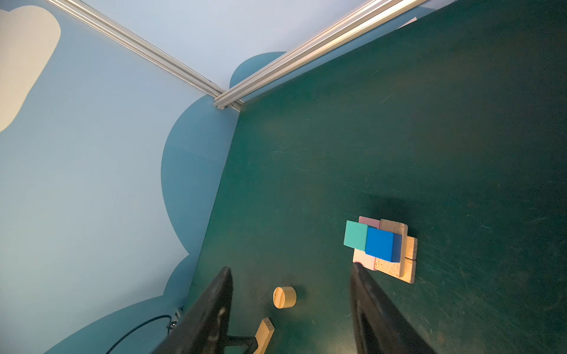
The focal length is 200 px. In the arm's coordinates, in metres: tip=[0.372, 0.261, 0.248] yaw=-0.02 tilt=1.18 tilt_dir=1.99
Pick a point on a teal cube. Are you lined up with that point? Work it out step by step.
Teal cube: at (357, 230)
Where the gripper would land if lowered vertically: (422, 279)
Offset right in the image ≈ -0.043 m
Offset up in the image ≈ 0.053 m
Image right, in the arm's axes = (cos(yaw), sin(yaw)) = (cos(-0.02), sin(-0.02)) = (1.000, -0.020)
Image up, in the arm's axes = (-sin(yaw), cos(yaw)) = (0.020, 1.000)
Move = offset right × image right + offset up × image up = -0.043 × (1.000, -0.020) + 0.053 × (0.020, 1.000) = (-0.042, 0.054) m
Goal = tip + move = (0.372, 0.261) + (-0.042, 0.054) = (0.330, 0.315) m
Distance to move = √((-0.042)² + 0.054²) = 0.068 m
Lined up (within 0.02 m)? 0.068 ≥ 0.02, so no
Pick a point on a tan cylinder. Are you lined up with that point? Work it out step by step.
Tan cylinder: at (284, 294)
Where the gripper would land if lowered vertically: (422, 279)
Offset right in the image ≈ -0.209 m
Offset up in the image ≈ -0.016 m
Image right, in the arm's axes = (cos(yaw), sin(yaw)) = (cos(-0.02), sin(-0.02)) = (1.000, -0.020)
Image up, in the arm's axes = (-sin(yaw), cos(yaw)) = (0.020, 1.000)
Move = offset right × image right + offset up × image up = -0.209 × (1.000, -0.020) + (-0.016) × (0.020, 1.000) = (-0.209, -0.012) m
Goal = tip + move = (0.372, 0.261) + (-0.209, -0.012) = (0.163, 0.249) m
Distance to move = √((-0.209)² + (-0.012)²) = 0.209 m
Lined up (within 0.02 m)? 0.209 ≥ 0.02, so no
